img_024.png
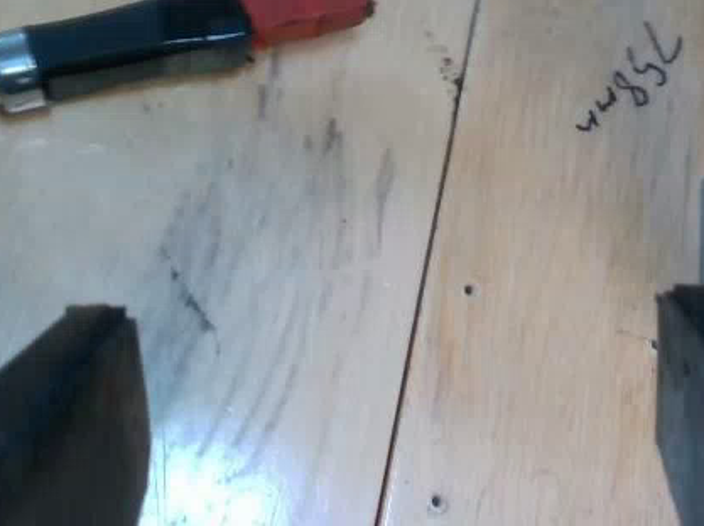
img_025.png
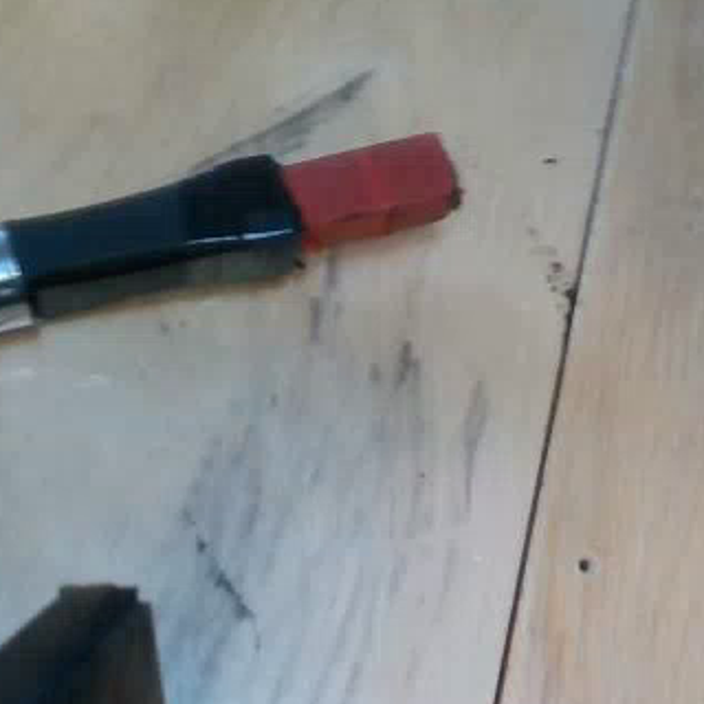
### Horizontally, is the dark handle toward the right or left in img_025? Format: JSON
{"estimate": "left"}

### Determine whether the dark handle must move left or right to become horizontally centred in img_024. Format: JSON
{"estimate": "right"}

